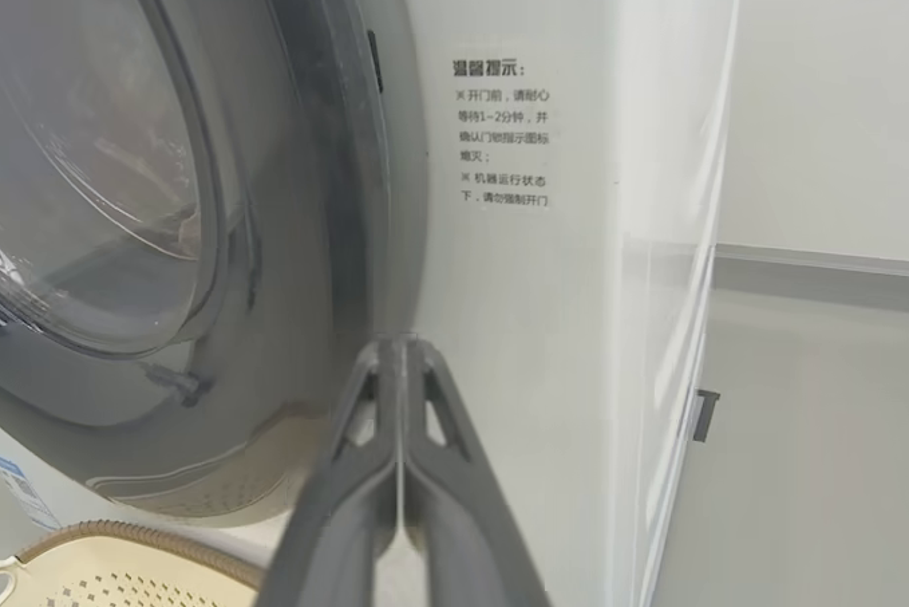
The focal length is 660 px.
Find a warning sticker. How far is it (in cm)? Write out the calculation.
Pixel: (508, 131)
Edges: (497, 208), (508, 50)
Size in the image = √((508 - 497)² + (208 - 50)²) = 158 px
True size ≈ 4.8 cm
Distance = focal length · true size / size in the image = 660 · 4.8 / 158 = 20.1 cm
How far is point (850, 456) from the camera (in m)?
0.570
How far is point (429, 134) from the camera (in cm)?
21.7
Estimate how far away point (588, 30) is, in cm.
18.5
